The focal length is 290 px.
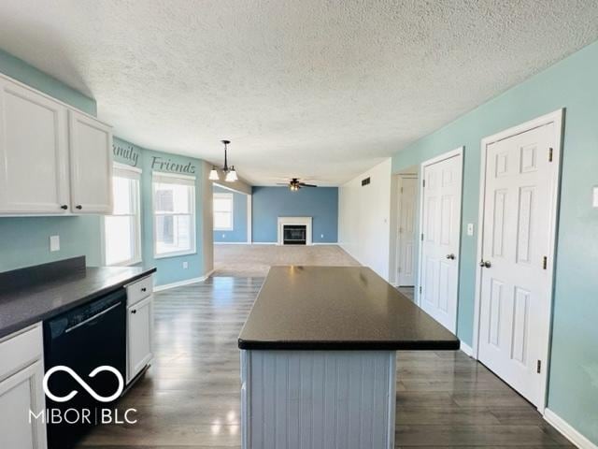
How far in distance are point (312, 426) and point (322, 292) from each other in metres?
0.75

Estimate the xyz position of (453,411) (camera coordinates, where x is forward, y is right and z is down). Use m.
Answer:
(2.06, 1.09, 1.31)

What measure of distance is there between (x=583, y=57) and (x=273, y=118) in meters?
2.41

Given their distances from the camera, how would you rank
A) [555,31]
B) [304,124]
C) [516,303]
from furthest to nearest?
[304,124] > [516,303] > [555,31]

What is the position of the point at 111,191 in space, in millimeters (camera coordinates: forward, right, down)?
(2521, -1619, -287)

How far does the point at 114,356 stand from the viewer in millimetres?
1984

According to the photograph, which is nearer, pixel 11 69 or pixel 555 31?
pixel 555 31

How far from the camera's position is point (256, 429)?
123cm

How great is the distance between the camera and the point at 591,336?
1683 mm

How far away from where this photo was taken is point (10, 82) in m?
1.60

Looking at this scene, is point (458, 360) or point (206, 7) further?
point (458, 360)

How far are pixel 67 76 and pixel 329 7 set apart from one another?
6.60 ft

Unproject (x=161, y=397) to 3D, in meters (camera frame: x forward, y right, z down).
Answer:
(2.19, -1.03, 1.29)

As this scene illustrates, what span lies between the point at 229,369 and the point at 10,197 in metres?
1.98

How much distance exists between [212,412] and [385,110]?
9.62 ft

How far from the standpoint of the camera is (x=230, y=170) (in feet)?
14.0

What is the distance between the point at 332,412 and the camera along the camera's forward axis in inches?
48.7

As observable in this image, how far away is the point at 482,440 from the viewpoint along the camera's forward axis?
180 centimetres

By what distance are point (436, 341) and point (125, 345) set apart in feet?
6.88

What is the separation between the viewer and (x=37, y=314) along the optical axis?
4.62ft

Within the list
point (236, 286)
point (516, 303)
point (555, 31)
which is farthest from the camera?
point (236, 286)

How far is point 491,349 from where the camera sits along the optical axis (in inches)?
101

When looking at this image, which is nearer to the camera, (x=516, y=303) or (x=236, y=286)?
(x=516, y=303)
